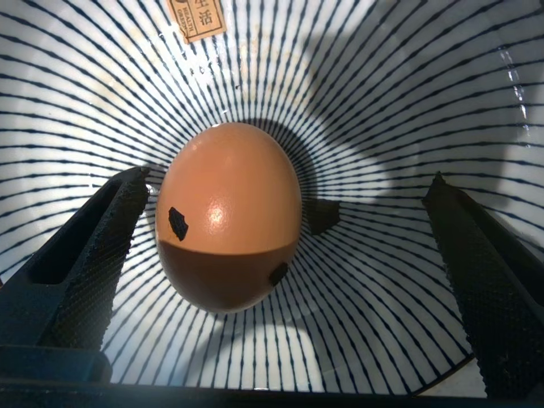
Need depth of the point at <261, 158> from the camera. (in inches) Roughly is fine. 4
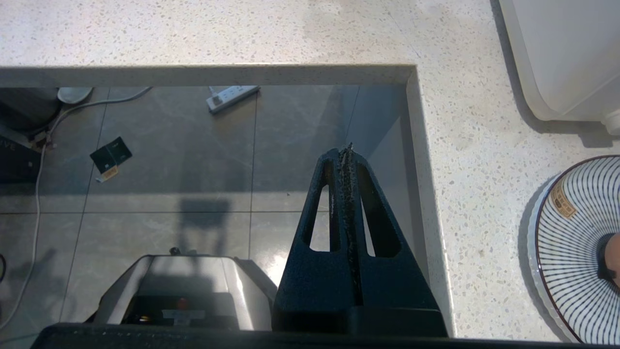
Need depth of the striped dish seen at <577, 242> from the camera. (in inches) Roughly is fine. 10
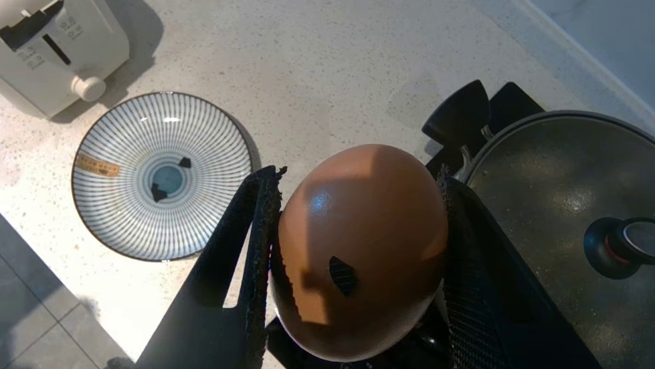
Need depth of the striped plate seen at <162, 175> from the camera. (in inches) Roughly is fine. 18
